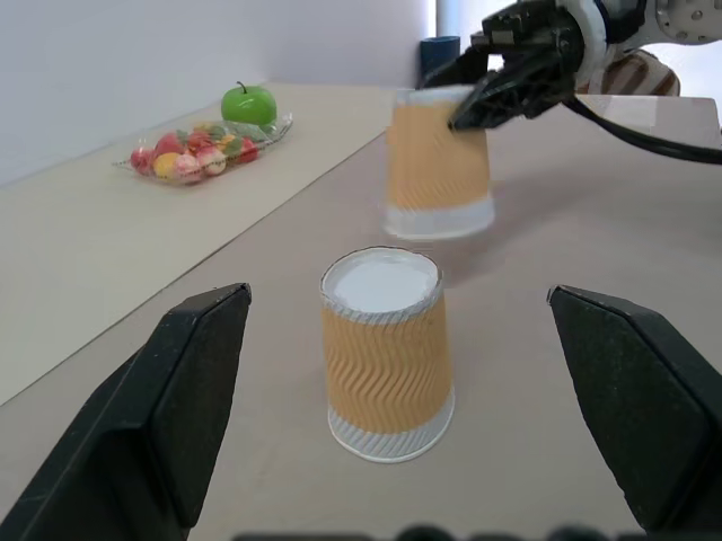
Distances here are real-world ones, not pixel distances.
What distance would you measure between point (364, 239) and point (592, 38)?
215mm

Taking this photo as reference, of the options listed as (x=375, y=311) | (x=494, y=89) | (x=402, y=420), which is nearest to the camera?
(x=375, y=311)

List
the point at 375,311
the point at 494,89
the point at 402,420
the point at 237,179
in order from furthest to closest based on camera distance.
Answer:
1. the point at 237,179
2. the point at 494,89
3. the point at 402,420
4. the point at 375,311

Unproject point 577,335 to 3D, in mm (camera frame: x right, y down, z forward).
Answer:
(44, 13, 91)

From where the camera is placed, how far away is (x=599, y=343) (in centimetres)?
8.2

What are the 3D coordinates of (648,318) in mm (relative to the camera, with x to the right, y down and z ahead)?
(49, 8, 75)

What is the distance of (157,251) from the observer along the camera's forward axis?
0.407 metres

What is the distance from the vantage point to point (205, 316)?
7.8 cm

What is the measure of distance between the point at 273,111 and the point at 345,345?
20.75 inches

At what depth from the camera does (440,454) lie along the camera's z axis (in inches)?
8.32

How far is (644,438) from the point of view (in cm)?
6.9

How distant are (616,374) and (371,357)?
11.9 centimetres

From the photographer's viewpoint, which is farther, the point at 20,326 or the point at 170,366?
the point at 20,326

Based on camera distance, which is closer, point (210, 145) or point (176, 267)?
point (176, 267)

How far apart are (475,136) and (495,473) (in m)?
0.189

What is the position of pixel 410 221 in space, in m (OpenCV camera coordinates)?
(0.031, -0.032, 0.285)

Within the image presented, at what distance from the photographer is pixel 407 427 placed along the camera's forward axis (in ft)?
0.682

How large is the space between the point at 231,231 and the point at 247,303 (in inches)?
13.40

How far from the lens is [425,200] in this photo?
278 mm

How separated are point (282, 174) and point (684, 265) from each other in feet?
1.332

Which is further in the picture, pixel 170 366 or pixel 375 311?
pixel 375 311

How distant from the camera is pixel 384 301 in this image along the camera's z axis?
18.1 centimetres

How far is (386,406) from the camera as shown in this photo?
0.199m
